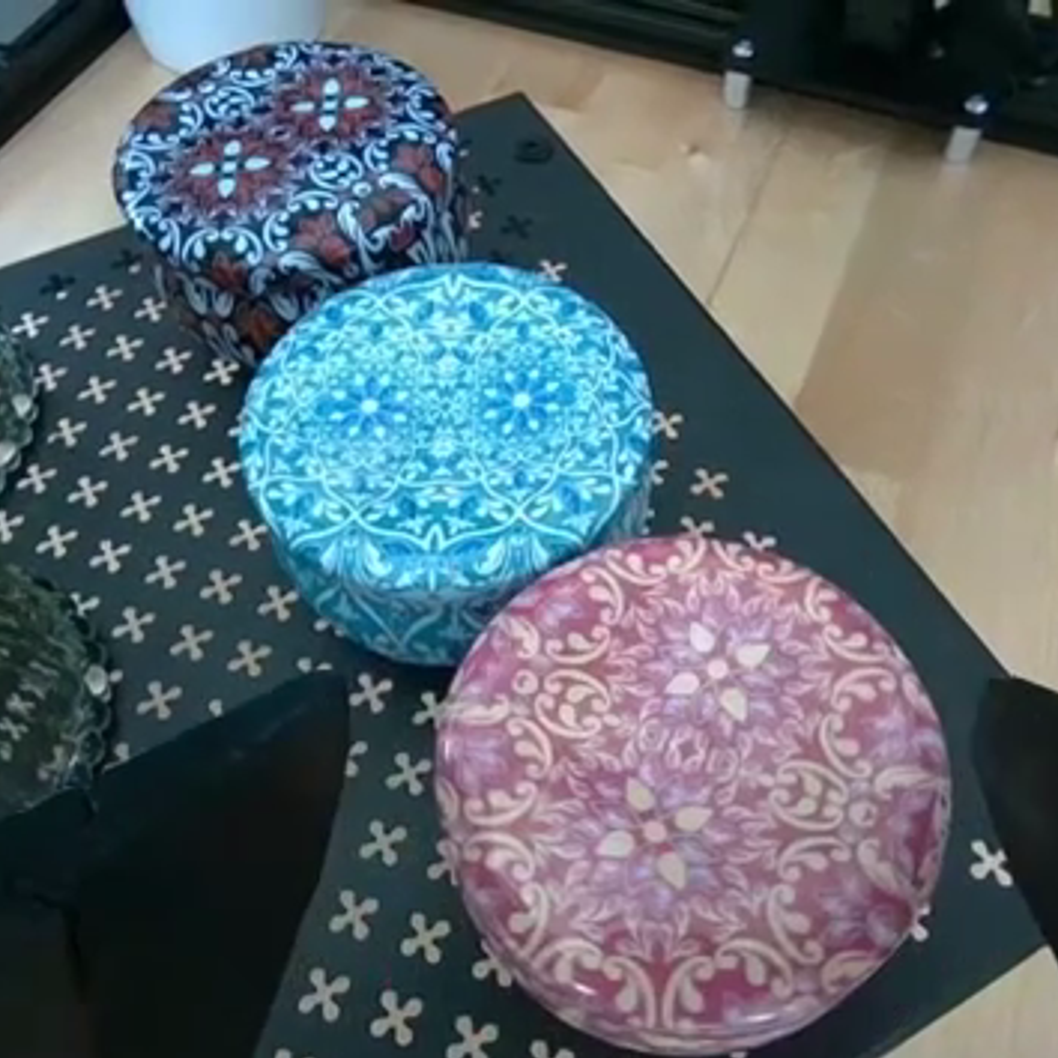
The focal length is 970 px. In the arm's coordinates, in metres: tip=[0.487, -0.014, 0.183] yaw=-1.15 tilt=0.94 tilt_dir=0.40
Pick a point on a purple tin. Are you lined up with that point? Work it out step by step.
Purple tin: pixel (291, 165)
Where the gripper would land if it went straight down: (649, 747)
Error right in the image: about -0.059 m
Error up in the image: about 0.103 m
Image right, in the arm's axes = (cos(yaw), sin(yaw)) = (cos(-1.15), sin(-1.15)) = (0.408, -0.913)
Image up, in the arm's axes = (-sin(yaw), cos(yaw)) = (0.913, 0.408)
Move = error right * image right + error up * image up = -0.059 * (0.408, -0.913) + 0.103 * (0.913, 0.408) = (0.070, 0.096) m
Target = tip + move = (0.487, -0.014) + (0.070, 0.096) = (0.557, 0.082) m
Length of the move = sqrt(0.070^2 + 0.096^2) = 0.119 m
Lined up (within 0.02 m)? 0.119 >= 0.02, so no
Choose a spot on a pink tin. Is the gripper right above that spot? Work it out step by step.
Pink tin: pixel (694, 784)
Where the gripper would land if it went straight down: (649, 747)
Error right in the image: about 0.006 m
Error up in the image: about -0.005 m
Image right, in the arm's axes = (cos(yaw), sin(yaw)) = (cos(-1.15), sin(-1.15)) = (0.408, -0.913)
Image up, in the arm's axes = (-sin(yaw), cos(yaw)) = (0.913, 0.408)
Move = error right * image right + error up * image up = 0.006 * (0.408, -0.913) + (-0.005) * (0.913, 0.408) = (-0.002, -0.008) m
Target = tip + move = (0.487, -0.014) + (-0.002, -0.008) = (0.485, -0.022) m
Length of the move = sqrt((-0.002)^2 + (-0.008)^2) = 0.008 m
Lined up (within 0.02 m)? 0.008 < 0.02, so yes
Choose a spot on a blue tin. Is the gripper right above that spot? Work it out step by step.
Blue tin: pixel (446, 443)
Where the gripper would land if it went straight down: (649, 747)
Error right in the image: about -0.028 m
Error up in the image: about 0.048 m
Image right, in the arm's axes = (cos(yaw), sin(yaw)) = (cos(-1.15), sin(-1.15)) = (0.408, -0.913)
Image up, in the arm's axes = (-sin(yaw), cos(yaw)) = (0.913, 0.408)
Move = error right * image right + error up * image up = -0.028 * (0.408, -0.913) + 0.048 * (0.913, 0.408) = (0.032, 0.045) m
Target = tip + move = (0.487, -0.014) + (0.032, 0.045) = (0.519, 0.031) m
Length of the move = sqrt(0.032^2 + 0.045^2) = 0.055 m
Lined up (within 0.02 m)? 0.055 >= 0.02, so no
